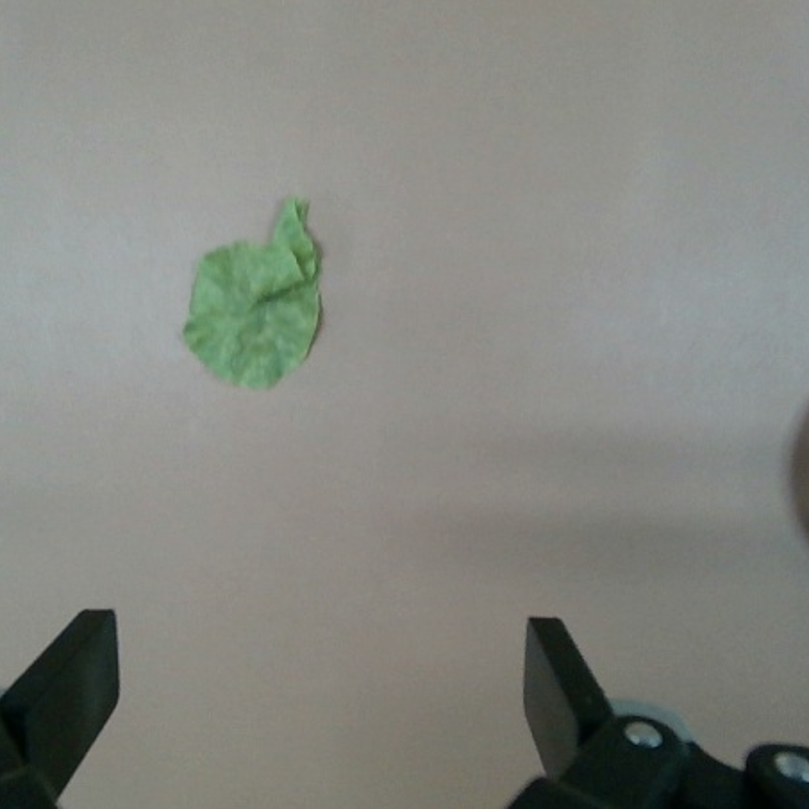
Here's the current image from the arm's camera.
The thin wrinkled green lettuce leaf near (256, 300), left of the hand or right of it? Left
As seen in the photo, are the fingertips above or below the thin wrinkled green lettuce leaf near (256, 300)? Below
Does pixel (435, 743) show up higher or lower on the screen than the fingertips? Lower
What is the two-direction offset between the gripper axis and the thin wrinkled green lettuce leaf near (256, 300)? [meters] Left: 0.075 m, up: 0.096 m
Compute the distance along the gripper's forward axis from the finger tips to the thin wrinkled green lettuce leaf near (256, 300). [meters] 0.380 m
